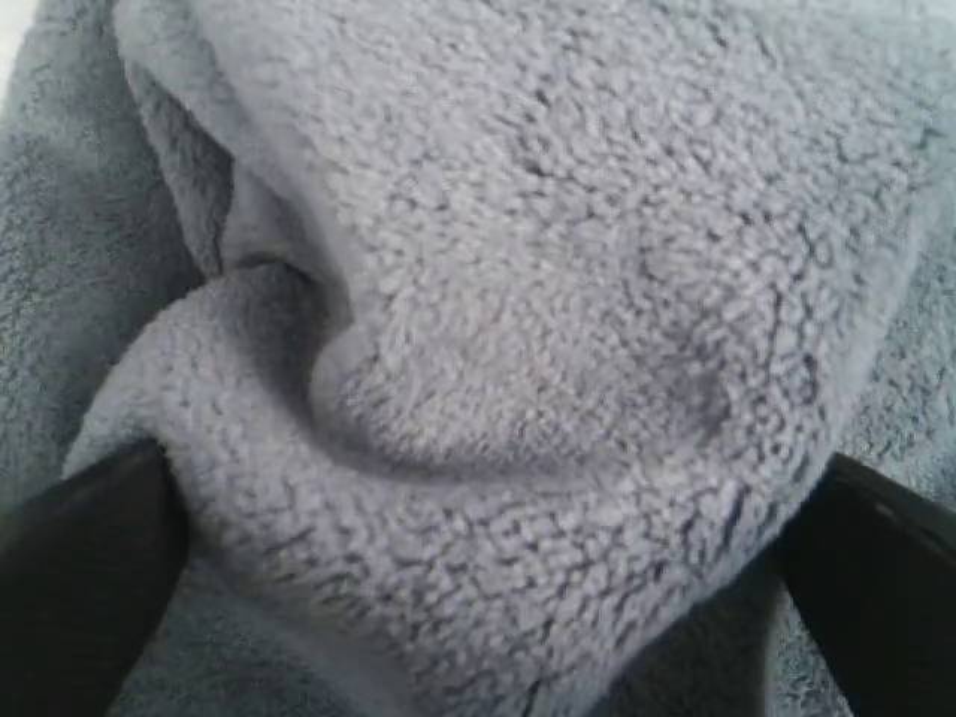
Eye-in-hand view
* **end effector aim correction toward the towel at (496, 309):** right by 0 cm and up by 4 cm
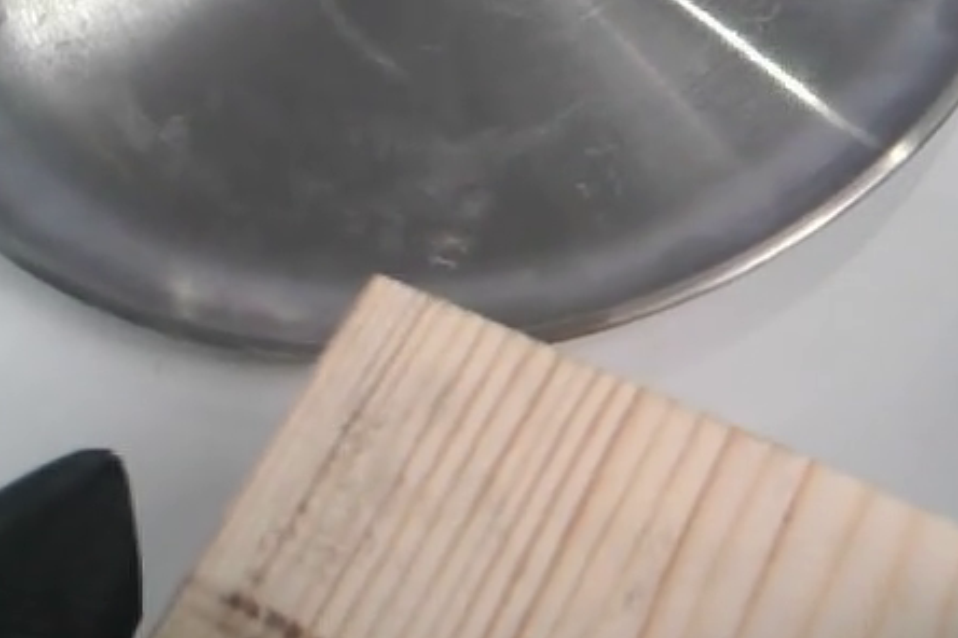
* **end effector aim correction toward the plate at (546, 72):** left by 0 cm and up by 4 cm
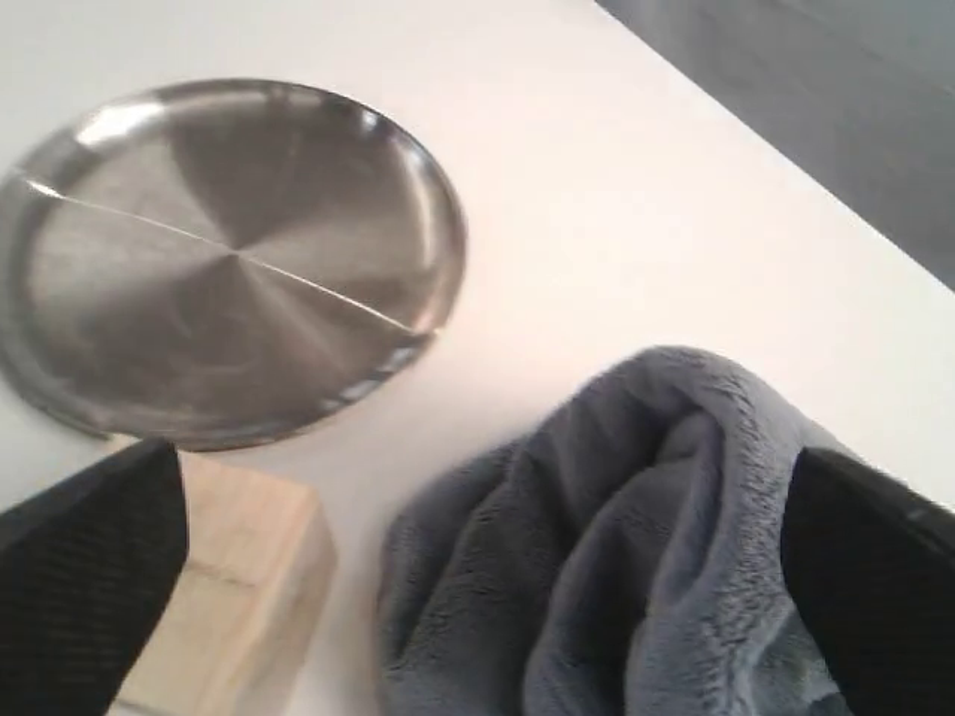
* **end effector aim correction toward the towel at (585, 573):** right by 3 cm and down by 8 cm
